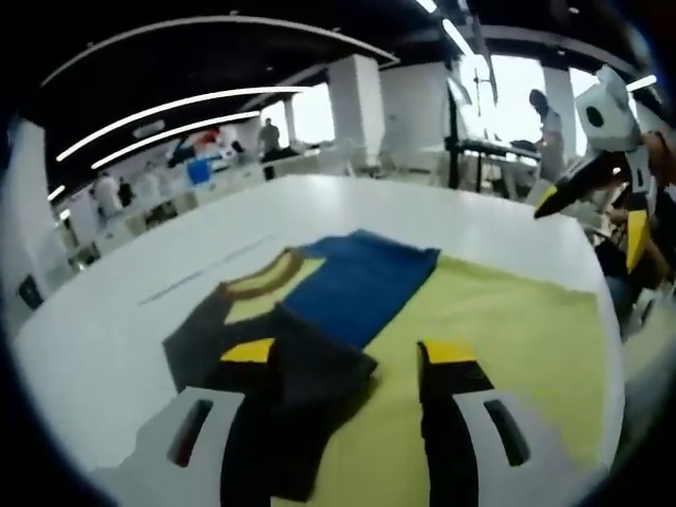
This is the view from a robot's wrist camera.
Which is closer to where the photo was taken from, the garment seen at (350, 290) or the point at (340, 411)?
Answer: the point at (340, 411)
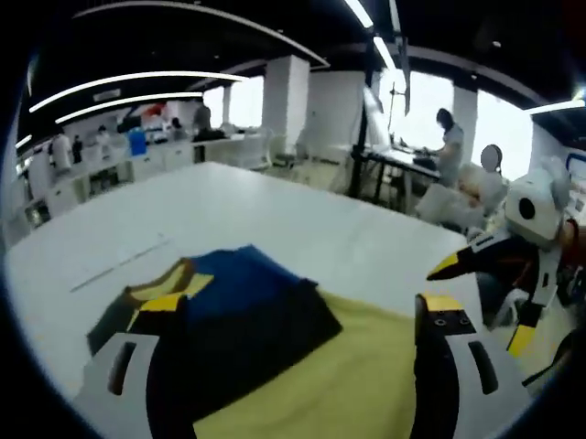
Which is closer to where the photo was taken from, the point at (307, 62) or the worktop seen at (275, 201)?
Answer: the worktop seen at (275, 201)
